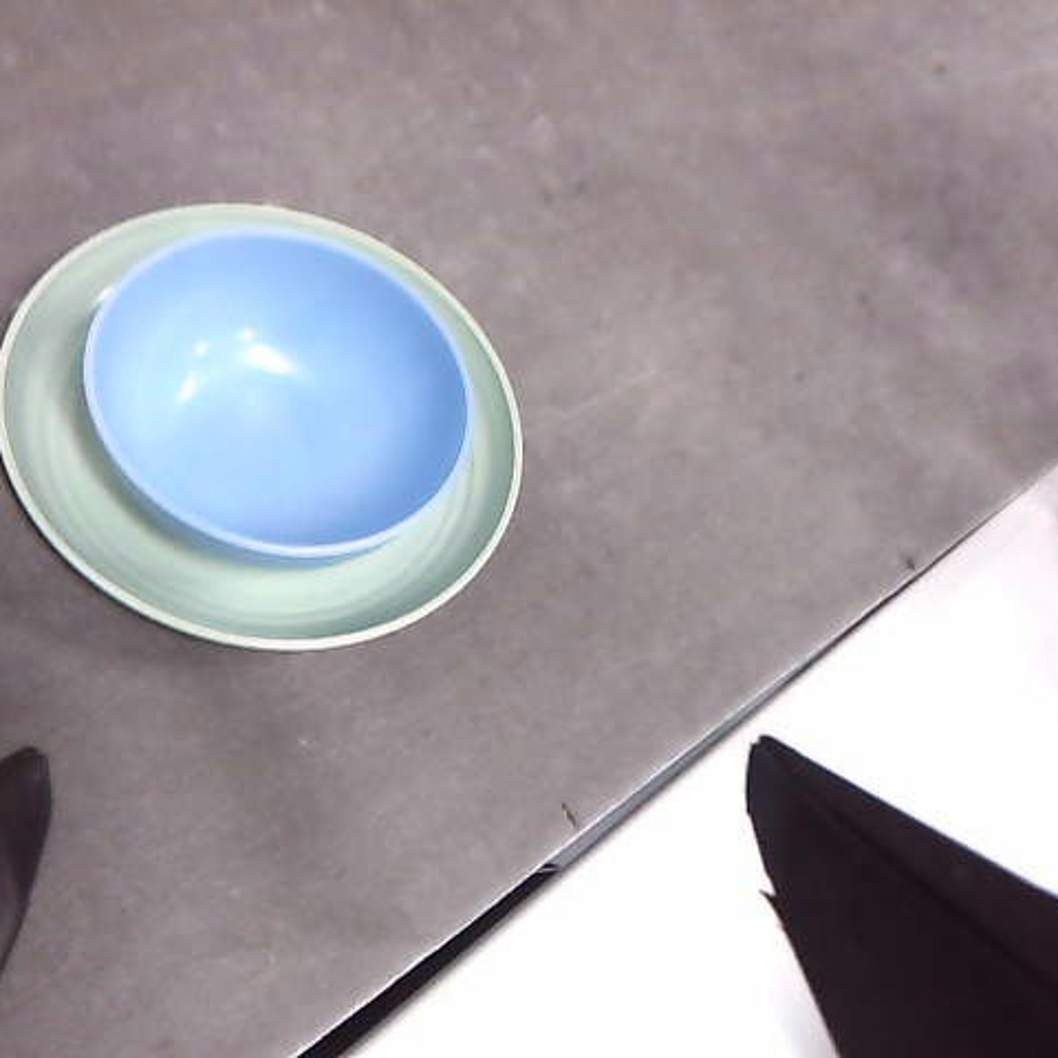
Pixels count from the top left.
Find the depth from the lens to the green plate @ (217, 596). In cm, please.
~35.7 cm
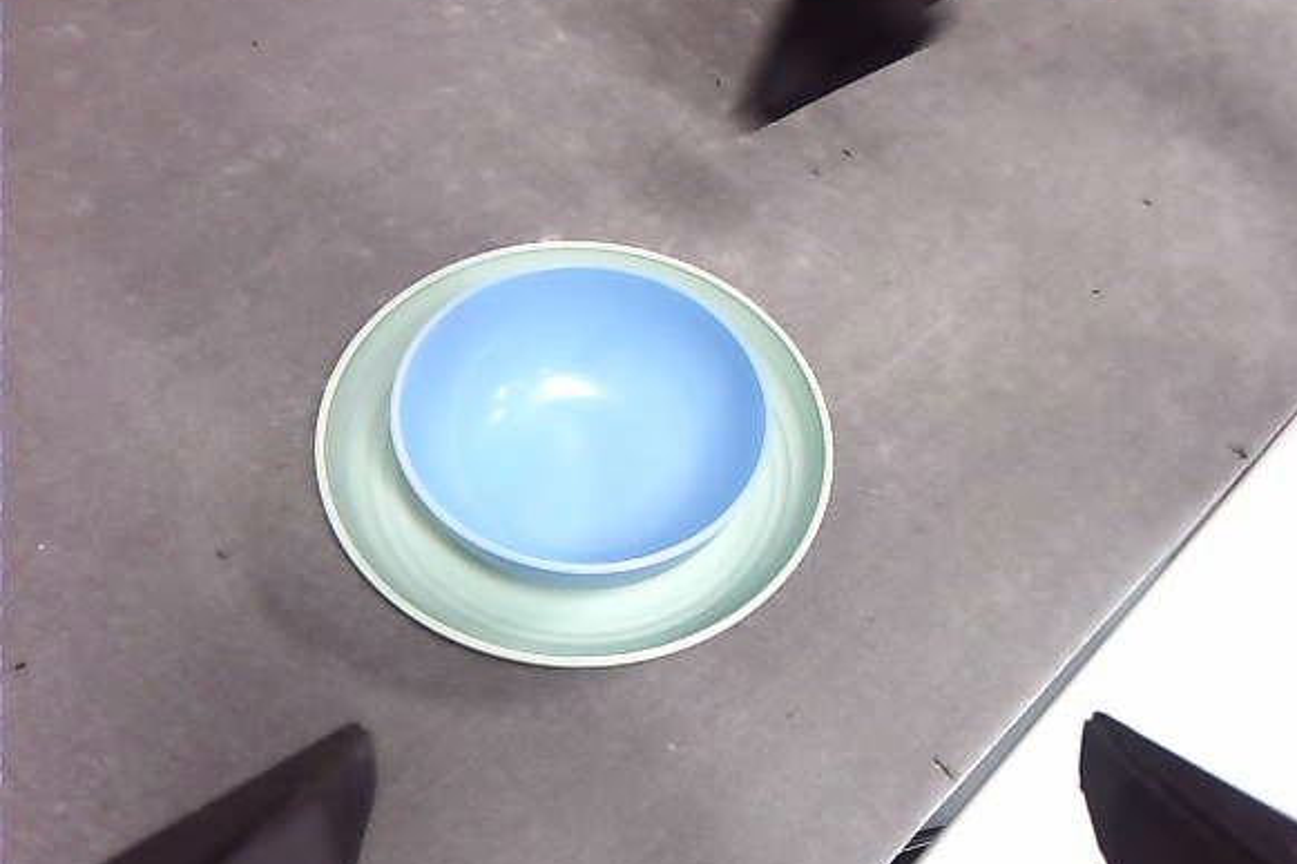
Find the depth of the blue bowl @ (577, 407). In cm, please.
~42.6 cm
